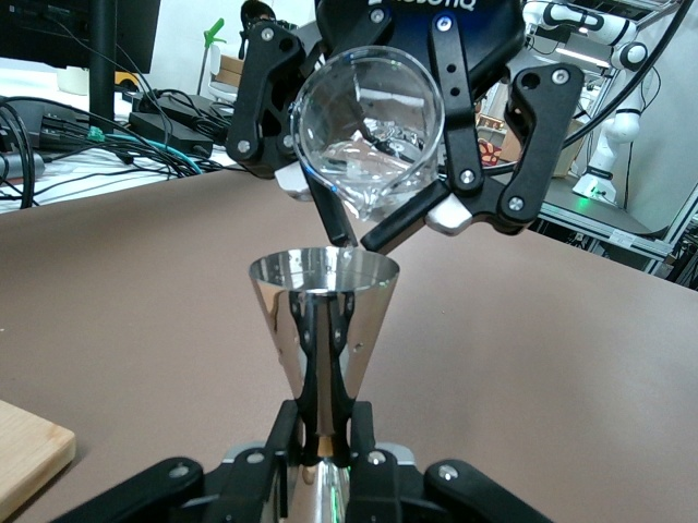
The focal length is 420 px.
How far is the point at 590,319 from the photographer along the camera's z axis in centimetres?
67.0

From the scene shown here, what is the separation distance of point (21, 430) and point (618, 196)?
8.469ft

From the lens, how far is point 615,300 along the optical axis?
0.795 metres

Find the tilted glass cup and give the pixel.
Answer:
[370,124]

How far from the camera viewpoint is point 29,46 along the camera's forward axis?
70.2 cm

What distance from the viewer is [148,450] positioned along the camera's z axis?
259 mm

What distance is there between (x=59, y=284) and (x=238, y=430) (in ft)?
0.735

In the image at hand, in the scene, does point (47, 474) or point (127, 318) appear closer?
point (47, 474)

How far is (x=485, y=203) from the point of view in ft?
0.609

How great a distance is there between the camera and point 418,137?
0.614 feet

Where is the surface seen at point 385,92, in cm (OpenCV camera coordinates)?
(1.4, -7.7, 18.6)

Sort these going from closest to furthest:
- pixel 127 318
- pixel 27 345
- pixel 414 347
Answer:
1. pixel 27 345
2. pixel 127 318
3. pixel 414 347

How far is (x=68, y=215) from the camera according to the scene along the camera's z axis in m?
0.494

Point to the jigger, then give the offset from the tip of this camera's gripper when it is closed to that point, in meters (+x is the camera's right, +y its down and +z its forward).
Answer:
(324, 320), offset (0.003, -0.047, -0.048)

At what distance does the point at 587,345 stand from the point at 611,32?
201.7 centimetres

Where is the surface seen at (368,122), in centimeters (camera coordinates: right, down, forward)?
(0.7, -6.6, 19.3)

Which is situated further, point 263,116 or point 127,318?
point 127,318

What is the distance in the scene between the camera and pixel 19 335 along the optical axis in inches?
12.24

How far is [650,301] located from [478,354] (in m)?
0.601
